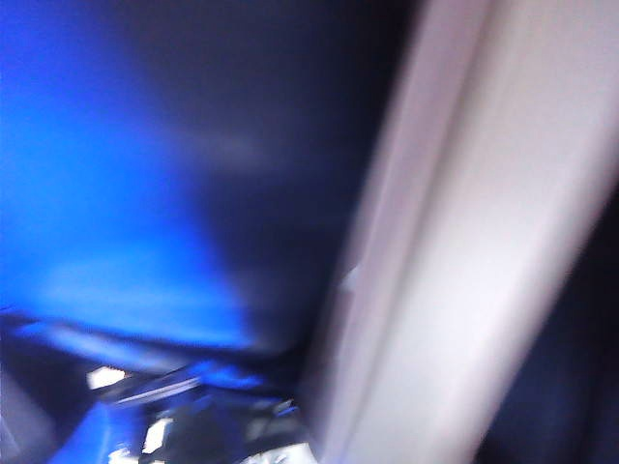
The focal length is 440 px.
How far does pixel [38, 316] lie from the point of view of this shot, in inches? 8.6
